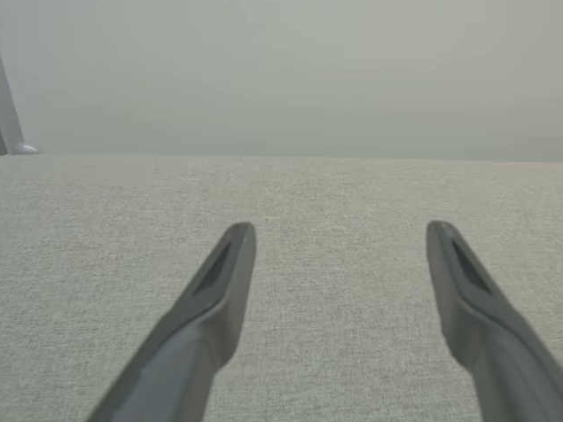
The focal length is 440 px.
Query: Which of point <66, 384> and the pale wall near <376, 27> is at the greater distance from the camera?
Result: the pale wall near <376, 27>
Query: Of point <187, 206> and point <269, 415>, which lies nearer to the camera?
Result: point <269, 415>
Query: How far does the pale wall near <376, 27> sit from point <187, 206>?
Result: about 39.9 cm
Query: For this image, determine the depth of point <73, 280>.
Result: about 27.0 cm
Query: Depth comparison between point <96, 11> and point <484, 230>: which is farther?
Result: point <96, 11>
Query: How far do you reckon point <96, 11> is from point <387, 307>?
Result: about 53.2 cm
Query: What's the as-the-crow-flies distance from point <269, 415> to point <66, 384>?
Result: about 9.8 cm
